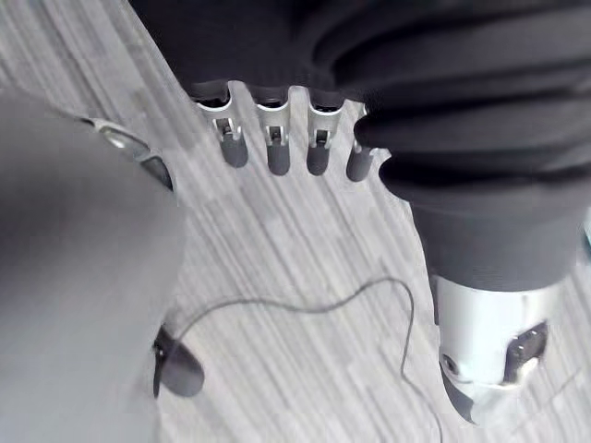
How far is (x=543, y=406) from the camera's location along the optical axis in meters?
0.74

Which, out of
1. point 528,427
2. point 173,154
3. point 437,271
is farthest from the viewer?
point 528,427

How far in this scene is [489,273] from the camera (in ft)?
0.35

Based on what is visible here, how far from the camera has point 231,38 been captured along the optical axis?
0.207 feet

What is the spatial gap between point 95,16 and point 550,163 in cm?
64.3

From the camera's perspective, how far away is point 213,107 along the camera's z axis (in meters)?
0.13

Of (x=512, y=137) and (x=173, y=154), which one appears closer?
(x=512, y=137)

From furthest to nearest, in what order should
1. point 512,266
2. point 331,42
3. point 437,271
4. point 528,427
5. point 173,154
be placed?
point 528,427
point 173,154
point 437,271
point 512,266
point 331,42

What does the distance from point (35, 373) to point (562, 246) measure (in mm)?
234

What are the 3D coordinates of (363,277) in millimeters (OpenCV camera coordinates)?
(125, 98, 572)

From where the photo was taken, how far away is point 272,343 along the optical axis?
1.713 feet

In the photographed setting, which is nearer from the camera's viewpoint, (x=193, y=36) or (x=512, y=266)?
(x=193, y=36)

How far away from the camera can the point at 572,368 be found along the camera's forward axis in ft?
2.47

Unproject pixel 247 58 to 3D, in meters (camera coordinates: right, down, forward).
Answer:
(-0.015, -0.046, 0.074)

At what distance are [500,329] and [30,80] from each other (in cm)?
65.3

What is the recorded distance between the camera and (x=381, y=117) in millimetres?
77

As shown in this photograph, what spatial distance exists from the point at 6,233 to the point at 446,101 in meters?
0.18

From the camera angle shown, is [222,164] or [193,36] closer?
[193,36]

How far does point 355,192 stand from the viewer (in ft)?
1.87

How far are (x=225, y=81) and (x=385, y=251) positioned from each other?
1.750 ft

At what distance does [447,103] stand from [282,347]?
1.751 feet

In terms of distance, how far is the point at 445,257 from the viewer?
0.11 meters

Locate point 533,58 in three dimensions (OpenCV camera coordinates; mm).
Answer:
(42, -31, 50)
